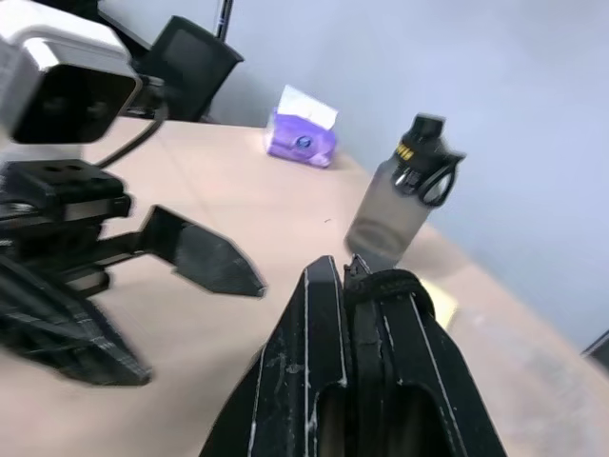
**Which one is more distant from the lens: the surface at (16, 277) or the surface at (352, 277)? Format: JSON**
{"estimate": "surface at (16, 277)"}

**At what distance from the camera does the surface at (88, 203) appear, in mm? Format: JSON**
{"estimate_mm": 159}

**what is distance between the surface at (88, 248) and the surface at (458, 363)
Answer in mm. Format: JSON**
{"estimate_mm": 169}

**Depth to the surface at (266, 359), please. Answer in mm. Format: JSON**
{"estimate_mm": 63}

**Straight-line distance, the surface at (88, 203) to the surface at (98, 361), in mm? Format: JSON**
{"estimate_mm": 76}

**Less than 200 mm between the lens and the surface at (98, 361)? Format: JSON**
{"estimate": true}

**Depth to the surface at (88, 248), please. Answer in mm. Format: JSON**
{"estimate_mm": 175}

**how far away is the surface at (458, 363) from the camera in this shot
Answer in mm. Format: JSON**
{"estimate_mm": 63}

